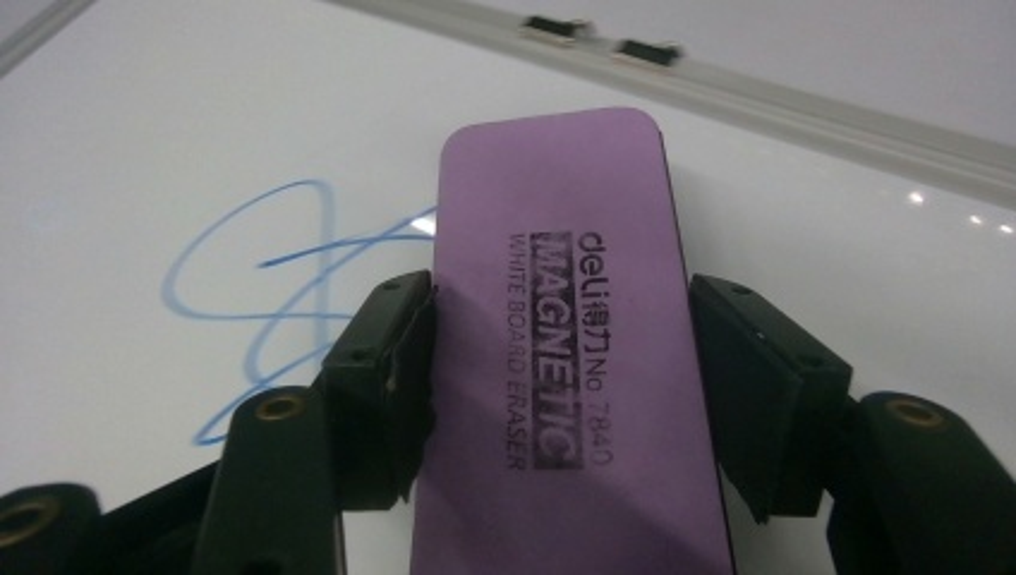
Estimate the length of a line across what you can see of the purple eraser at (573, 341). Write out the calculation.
Physical size ≈ 4.2 cm
Endpoints: (437, 341), (693, 341)
Size in the image = 693 - 437 = 256 px
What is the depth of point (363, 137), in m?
0.166
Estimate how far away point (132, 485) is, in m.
0.127
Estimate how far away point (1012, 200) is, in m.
0.124
